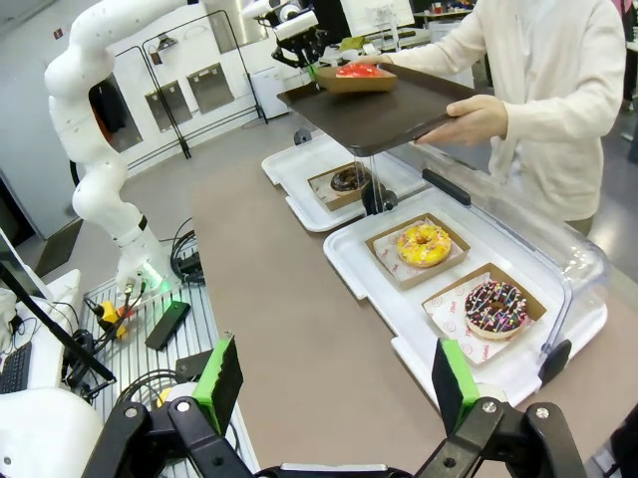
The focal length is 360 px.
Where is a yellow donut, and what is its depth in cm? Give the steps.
Position in the image: (424, 246)
Edge pixels: (397, 246), (451, 246)
Span in the image = 451 - 397 = 54 px
Physical span ≈ 9.6 cm
Depth = focal length × physical span / span in the image = 360 × 9.6 / 54 = 64.0 cm
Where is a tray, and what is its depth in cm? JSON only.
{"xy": [397, 112], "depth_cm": 56.4}
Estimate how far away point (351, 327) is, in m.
0.561
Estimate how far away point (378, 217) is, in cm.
71.5
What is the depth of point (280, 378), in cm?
52.0
